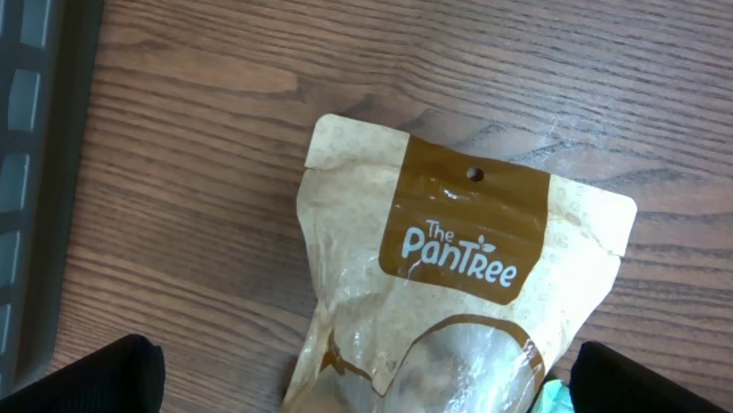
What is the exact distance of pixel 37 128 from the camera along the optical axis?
0.193 m

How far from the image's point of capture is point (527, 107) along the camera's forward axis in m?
0.207

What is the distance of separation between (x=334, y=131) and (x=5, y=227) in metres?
0.152

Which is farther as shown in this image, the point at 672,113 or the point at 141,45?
the point at 141,45

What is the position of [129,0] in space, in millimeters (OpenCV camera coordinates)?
(-125, -109, 226)

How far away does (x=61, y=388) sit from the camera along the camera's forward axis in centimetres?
6.8

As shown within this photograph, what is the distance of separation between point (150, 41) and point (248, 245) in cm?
12.0

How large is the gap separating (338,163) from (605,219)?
0.128 meters

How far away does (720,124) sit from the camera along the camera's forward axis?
0.647 ft

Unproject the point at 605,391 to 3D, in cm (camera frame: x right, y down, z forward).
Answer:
(4.6, 3.6, 8.3)

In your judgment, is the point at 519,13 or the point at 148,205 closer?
the point at 519,13

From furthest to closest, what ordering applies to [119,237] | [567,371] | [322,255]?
[119,237] > [567,371] > [322,255]

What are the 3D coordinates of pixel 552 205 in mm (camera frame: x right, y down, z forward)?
(85, 0, 199)

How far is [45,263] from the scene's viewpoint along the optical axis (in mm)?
227

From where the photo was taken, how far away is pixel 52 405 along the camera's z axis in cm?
6.5

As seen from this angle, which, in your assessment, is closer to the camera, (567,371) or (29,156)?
(29,156)

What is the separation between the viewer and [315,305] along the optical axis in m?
0.231

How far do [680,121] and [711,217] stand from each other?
4.7cm

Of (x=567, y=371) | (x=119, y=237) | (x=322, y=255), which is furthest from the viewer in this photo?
(x=119, y=237)

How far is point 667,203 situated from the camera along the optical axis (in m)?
0.204

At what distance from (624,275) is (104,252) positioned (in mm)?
278

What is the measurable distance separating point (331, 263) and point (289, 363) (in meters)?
0.082

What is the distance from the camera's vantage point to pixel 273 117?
8.78 inches
